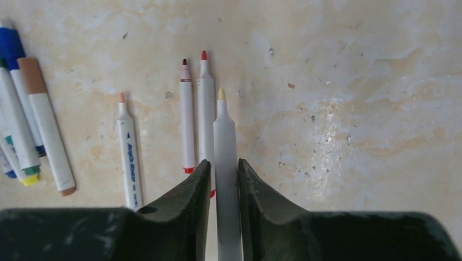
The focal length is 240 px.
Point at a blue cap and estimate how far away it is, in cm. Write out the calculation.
Pixel: (12, 50)
Endpoints: (12, 29), (12, 69)
Span in the image = 69 − 29 = 40 px
Real span ≈ 3.3 cm
Distance = focal length × real span / span in the image = 240 × 3.3 / 40 = 19.8 cm
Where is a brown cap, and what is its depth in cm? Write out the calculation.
Pixel: (36, 87)
Endpoints: (26, 57), (37, 93)
Span in the image = √((37 − 26)² + (93 − 57)²) = 38 px
Real span ≈ 3.0 cm
Distance = focal length × real span / span in the image = 240 × 3.0 / 38 = 18.9 cm
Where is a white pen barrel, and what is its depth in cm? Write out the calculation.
Pixel: (185, 84)
Endpoints: (185, 82), (189, 168)
Span in the image = √((189 − 185)² + (168 − 82)²) = 86 px
Real span ≈ 6.6 cm
Distance = focal length × real span / span in the image = 240 × 6.6 / 86 = 18.4 cm
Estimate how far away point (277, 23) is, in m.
0.164
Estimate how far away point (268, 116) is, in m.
0.176
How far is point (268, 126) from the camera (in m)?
0.177
